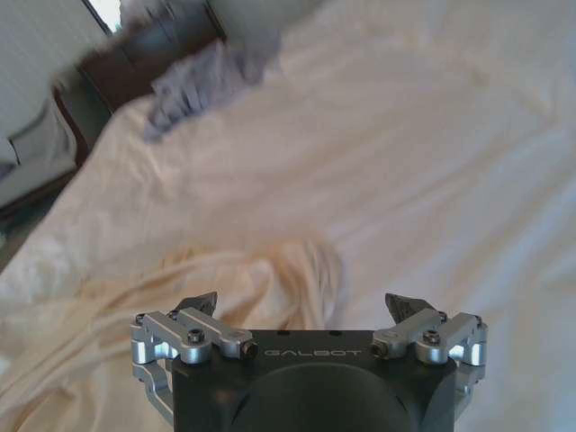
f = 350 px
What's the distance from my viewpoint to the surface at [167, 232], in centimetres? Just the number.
61.0
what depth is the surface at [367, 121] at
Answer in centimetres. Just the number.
57.2
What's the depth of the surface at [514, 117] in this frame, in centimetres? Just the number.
41.7
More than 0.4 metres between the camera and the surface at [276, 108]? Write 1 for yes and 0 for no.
1
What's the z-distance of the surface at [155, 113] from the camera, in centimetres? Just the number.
107.1
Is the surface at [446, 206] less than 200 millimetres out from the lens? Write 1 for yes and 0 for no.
0
